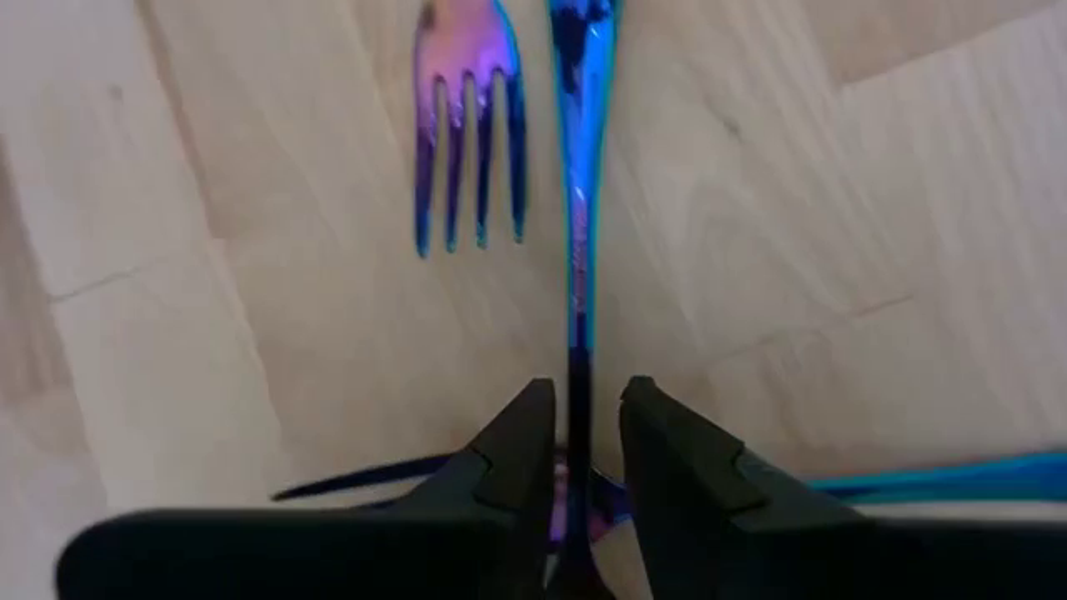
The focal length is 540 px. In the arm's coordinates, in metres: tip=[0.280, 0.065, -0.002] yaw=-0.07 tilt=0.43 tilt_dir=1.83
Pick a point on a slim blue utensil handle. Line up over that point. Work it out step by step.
Slim blue utensil handle: at (582, 250)
Where the gripper would land: (589, 391)
Error right in the picture ~ -0.001 m
Error up in the picture ~ 0.030 m
Picture right, in the arm's axes = (cos(yaw), sin(yaw)) = (cos(-0.07), sin(-0.07)) = (0.998, -0.070)
Picture up, in the arm's axes = (-sin(yaw), cos(yaw)) = (0.070, 0.998)
Move = error right * picture right + error up * picture up = -0.001 * (0.998, -0.070) + 0.030 * (0.070, 0.998) = (0.001, 0.030) m
Target = tip + move = (0.280, 0.065) + (0.001, 0.030) = (0.281, 0.095) m
Length of the move = sqrt(0.001**2 + 0.030**2) = 0.030 m
Already lined up (within 0.02 m)? 0.030 >= 0.02, so no
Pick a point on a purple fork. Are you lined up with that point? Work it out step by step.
Purple fork: at (465, 42)
Where the gripper would land: (589, 391)
Error right in the picture ~ -0.026 m
Error up in the picture ~ 0.077 m
Picture right, in the arm's axes = (cos(yaw), sin(yaw)) = (cos(-0.07), sin(-0.07)) = (0.998, -0.070)
Picture up, in the arm's axes = (-sin(yaw), cos(yaw)) = (0.070, 0.998)
Move = error right * picture right + error up * picture up = -0.026 * (0.998, -0.070) + 0.077 * (0.070, 0.998) = (-0.021, 0.079) m
Target = tip + move = (0.280, 0.065) + (-0.021, 0.079) = (0.259, 0.144) m
Length of the move = sqrt((-0.021)**2 + 0.079**2) = 0.082 m
Lined up (within 0.02 m)? 0.082 >= 0.02, so no
